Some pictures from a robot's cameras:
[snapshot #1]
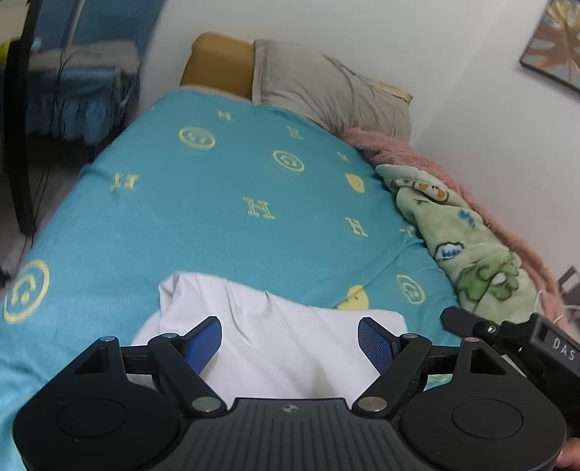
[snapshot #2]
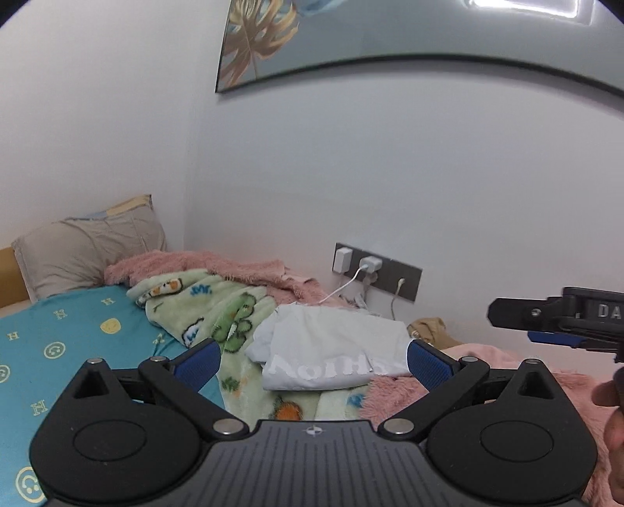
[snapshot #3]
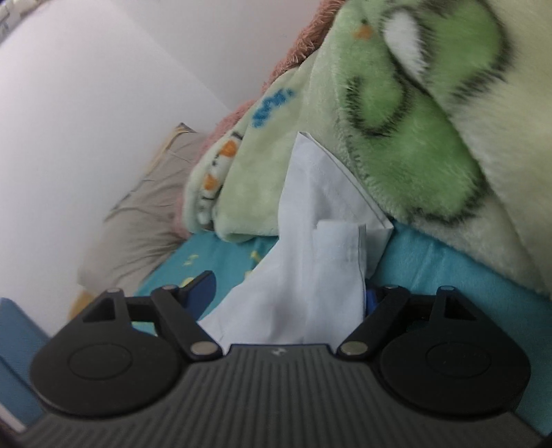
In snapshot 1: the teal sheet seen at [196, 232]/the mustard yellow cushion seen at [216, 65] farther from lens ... The mustard yellow cushion.
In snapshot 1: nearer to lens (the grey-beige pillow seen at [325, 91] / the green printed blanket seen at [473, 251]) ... The green printed blanket.
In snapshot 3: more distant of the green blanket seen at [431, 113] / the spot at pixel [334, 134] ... The spot at pixel [334, 134].
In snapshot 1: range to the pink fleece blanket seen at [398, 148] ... 0.849 m.
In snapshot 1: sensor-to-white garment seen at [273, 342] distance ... 0.239 m.
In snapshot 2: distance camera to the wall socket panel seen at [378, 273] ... 0.747 m.
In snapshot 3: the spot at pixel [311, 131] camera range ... 0.202 m.
